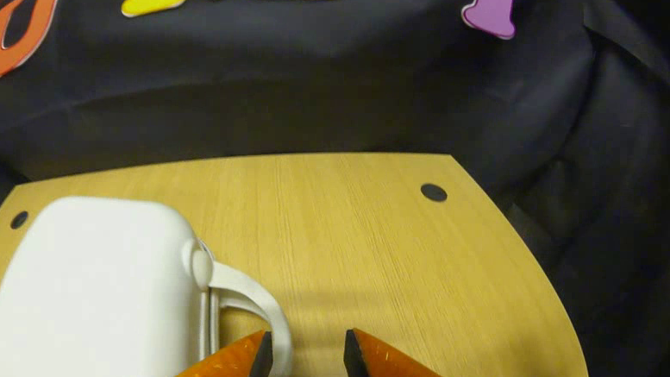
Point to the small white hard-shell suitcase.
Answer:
[97, 294]

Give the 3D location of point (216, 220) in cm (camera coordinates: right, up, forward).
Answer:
(-20.1, -5.8, 43.0)

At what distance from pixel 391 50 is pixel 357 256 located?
44.7cm

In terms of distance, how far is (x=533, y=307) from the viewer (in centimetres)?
35.5

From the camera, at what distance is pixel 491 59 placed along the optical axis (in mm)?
510

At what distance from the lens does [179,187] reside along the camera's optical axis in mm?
480

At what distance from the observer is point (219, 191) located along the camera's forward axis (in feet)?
1.61

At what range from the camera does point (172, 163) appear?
53.5 centimetres

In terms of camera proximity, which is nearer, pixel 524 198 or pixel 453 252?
pixel 453 252

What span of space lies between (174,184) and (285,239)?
0.900 feet

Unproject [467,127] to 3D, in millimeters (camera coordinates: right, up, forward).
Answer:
(342, 187, 635)

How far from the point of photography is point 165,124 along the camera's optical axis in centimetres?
46.9

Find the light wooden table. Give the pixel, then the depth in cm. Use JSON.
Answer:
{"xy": [385, 250], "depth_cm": 42.9}

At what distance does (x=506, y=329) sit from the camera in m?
0.32

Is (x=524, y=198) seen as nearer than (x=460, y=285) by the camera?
No

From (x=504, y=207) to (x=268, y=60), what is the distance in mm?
797

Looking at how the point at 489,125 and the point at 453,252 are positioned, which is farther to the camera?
the point at 489,125

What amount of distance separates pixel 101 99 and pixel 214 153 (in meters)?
0.30

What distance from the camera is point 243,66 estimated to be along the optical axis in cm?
44.0
